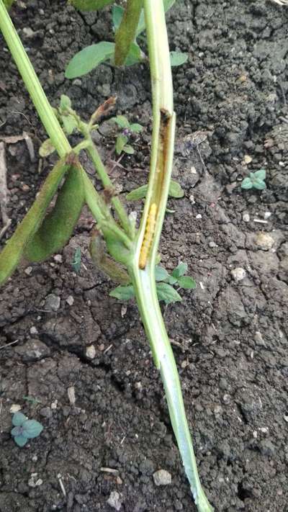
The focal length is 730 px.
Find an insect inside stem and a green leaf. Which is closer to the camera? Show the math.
Insect inside stem: at (147, 235), depth ~ 23.1 cm
Green leaf: at (89, 59), depth ~ 29.1 cm
Compare the depths: 23.1 < 29.1
Answer: insect inside stem
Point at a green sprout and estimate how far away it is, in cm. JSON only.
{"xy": [161, 285], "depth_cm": 27.3}
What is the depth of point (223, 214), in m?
0.313
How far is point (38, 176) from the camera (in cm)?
30.6
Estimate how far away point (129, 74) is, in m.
0.328
